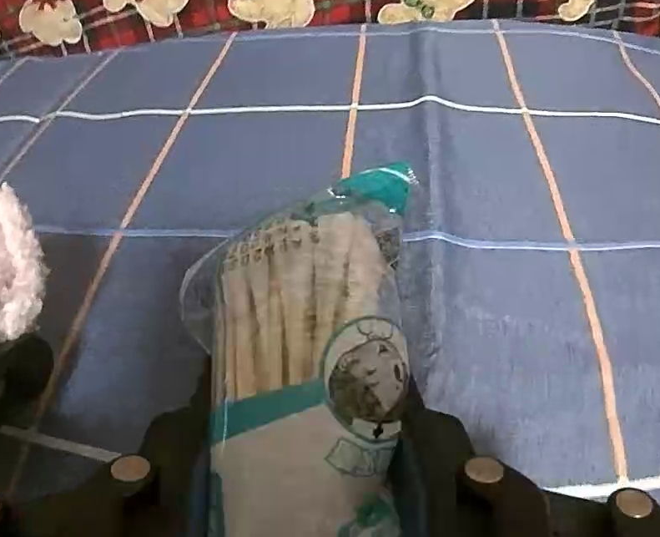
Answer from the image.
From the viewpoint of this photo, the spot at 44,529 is 0.066m away.
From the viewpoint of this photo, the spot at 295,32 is 0.314m away.
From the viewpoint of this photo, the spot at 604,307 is 0.157m away.
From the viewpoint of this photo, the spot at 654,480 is 0.116m away.
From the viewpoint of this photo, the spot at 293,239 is 0.106m away.
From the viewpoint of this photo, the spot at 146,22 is 0.328m away.
